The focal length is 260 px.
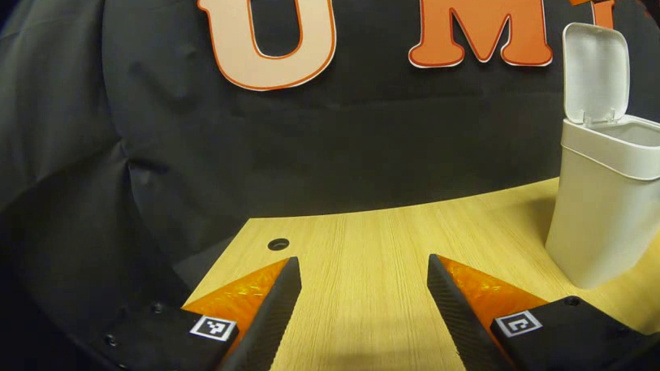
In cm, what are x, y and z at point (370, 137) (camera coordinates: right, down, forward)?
(8.2, -11.0, 51.3)

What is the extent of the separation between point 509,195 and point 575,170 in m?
0.34

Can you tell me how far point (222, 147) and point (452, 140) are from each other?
0.51m

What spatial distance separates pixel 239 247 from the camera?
2.088ft

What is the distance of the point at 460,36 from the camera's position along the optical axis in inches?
14.50

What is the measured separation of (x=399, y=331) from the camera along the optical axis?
0.33 m

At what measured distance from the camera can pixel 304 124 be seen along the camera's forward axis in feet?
1.67

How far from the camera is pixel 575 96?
10.29 inches

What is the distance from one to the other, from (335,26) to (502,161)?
0.51 m

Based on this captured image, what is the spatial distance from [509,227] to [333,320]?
0.46 metres

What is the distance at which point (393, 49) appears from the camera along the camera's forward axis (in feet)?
1.31

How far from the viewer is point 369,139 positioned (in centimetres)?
51.4

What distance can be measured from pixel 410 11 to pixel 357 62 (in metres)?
0.15

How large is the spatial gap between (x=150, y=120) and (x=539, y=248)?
0.93 m

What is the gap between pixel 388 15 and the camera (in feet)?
1.19

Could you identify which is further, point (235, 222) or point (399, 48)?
point (235, 222)

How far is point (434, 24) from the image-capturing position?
0.36 m

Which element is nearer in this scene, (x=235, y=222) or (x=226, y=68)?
(x=226, y=68)

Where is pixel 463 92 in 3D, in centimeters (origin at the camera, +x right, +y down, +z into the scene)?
(26.5, -20.7, 43.9)

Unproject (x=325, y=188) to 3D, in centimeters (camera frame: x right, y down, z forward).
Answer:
(-1.2, 0.9, 59.7)

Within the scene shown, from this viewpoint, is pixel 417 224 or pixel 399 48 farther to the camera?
pixel 417 224
